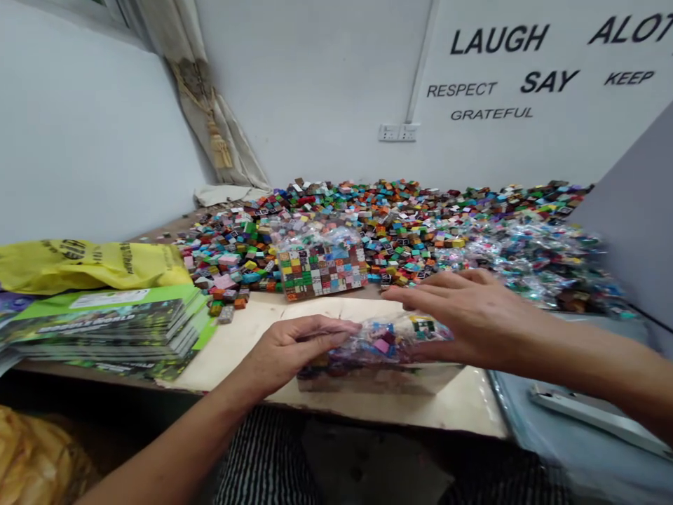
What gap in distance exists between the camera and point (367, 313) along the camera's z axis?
1.595ft

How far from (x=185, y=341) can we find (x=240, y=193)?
1.09 meters

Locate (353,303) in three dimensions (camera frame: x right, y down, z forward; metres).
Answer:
(0.037, 0.154, 0.510)

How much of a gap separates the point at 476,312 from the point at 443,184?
1194mm

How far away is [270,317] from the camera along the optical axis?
46.2 cm

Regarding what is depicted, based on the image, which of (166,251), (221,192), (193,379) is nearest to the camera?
(193,379)

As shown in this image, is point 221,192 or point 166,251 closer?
point 166,251

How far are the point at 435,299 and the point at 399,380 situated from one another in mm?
194

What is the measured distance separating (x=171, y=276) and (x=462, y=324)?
0.55 metres

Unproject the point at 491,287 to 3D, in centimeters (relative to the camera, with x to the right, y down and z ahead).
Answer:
(13.3, 4.0, 19.5)

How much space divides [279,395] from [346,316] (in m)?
0.21

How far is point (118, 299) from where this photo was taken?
40.6 cm

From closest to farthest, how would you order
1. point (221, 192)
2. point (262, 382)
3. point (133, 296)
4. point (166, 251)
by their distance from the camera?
point (262, 382), point (133, 296), point (166, 251), point (221, 192)

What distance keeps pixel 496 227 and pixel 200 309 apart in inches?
27.93

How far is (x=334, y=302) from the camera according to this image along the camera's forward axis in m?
0.51

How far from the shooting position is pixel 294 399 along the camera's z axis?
12.42 inches

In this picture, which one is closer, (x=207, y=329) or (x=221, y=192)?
(x=207, y=329)

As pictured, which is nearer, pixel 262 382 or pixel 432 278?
pixel 262 382

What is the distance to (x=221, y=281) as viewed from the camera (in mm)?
513

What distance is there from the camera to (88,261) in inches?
16.02

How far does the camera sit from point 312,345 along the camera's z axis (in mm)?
211

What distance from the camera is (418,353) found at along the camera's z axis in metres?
0.20

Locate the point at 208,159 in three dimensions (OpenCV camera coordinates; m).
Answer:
(-0.665, -0.635, 1.141)
